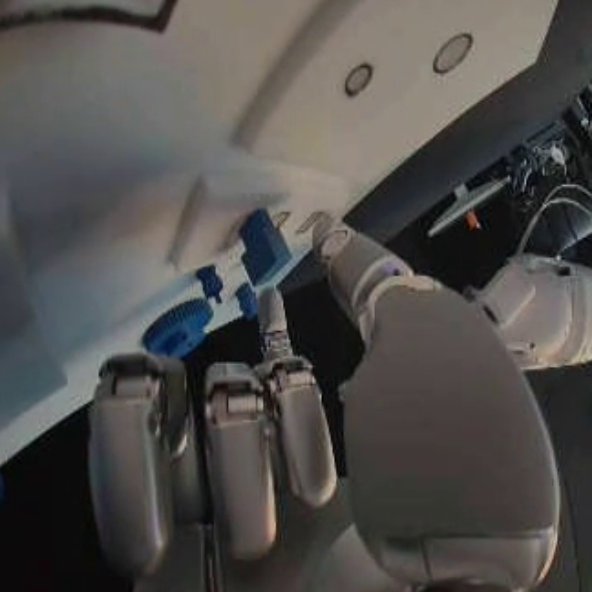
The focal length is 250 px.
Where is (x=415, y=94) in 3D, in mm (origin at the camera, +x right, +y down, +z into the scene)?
(54, -83, 99)

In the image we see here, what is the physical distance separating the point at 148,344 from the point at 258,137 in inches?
6.04

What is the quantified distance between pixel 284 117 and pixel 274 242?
0.051m

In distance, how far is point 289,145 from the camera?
94mm

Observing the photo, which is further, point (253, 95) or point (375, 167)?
point (375, 167)

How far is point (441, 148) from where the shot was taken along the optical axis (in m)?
0.204

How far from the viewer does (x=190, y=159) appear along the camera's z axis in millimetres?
82

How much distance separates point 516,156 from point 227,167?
153.7 centimetres

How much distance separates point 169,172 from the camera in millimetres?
80

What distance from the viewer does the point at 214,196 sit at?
96mm

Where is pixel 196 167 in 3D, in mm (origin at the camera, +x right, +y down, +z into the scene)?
(-38, -39, 86)

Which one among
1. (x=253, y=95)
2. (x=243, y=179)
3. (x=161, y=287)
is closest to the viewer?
(x=253, y=95)

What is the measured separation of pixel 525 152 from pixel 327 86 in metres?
1.372

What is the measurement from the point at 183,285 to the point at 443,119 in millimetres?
200

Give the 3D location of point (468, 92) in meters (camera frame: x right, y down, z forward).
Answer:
(0.105, -0.113, 0.117)

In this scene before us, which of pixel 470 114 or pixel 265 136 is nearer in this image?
pixel 265 136

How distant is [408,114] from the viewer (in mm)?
114

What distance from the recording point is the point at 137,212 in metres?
0.084

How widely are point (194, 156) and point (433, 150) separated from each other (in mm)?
217

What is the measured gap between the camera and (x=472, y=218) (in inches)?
57.82

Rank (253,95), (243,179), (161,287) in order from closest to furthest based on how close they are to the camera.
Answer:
1. (253,95)
2. (243,179)
3. (161,287)

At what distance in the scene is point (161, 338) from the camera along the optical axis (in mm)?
172

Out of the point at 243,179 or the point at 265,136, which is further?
the point at 243,179
